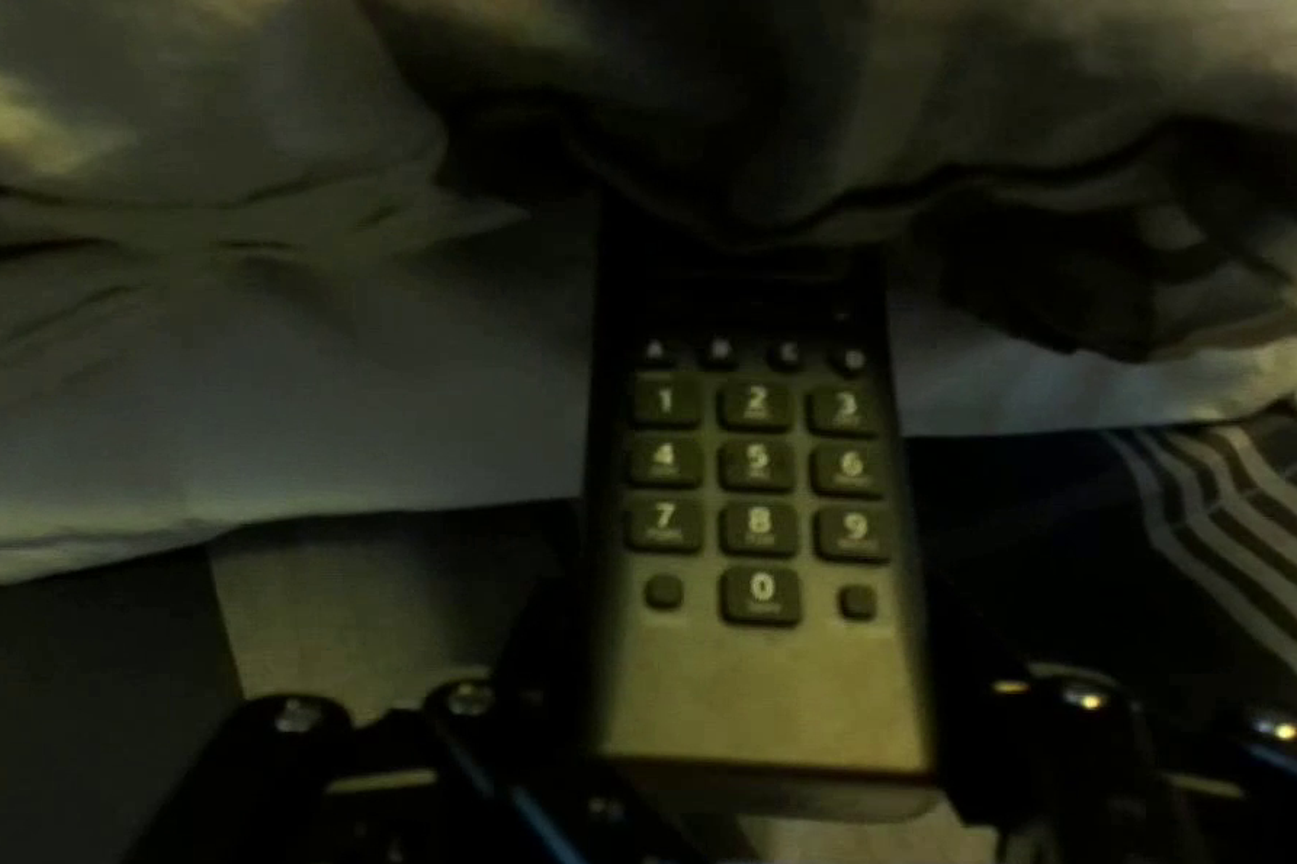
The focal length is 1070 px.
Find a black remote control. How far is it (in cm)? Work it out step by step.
Location: (754, 600)
Opposite edges: (587, 514), (911, 514)
Size in the image = 911 - 587 = 324 px
Real size: about 4.2 cm
Depth = focal length * real size / size in the image = 1070 * 4.2 / 324 = 13.9 cm
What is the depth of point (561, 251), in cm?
20.8
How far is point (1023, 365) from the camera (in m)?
0.248
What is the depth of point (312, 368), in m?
0.221
